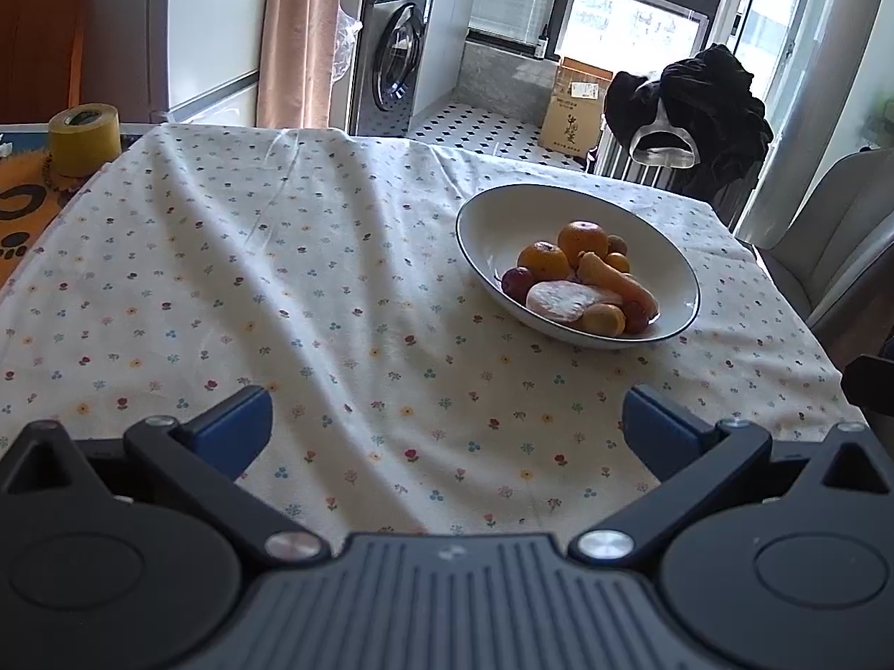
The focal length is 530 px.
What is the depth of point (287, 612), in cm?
4.7
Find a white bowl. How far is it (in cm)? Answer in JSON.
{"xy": [497, 223], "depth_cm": 45.8}
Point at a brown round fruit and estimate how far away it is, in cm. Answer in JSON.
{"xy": [540, 259], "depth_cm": 40.4}
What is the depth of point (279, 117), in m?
1.29
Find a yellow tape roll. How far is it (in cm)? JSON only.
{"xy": [87, 132], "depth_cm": 42.5}
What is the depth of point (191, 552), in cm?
5.3
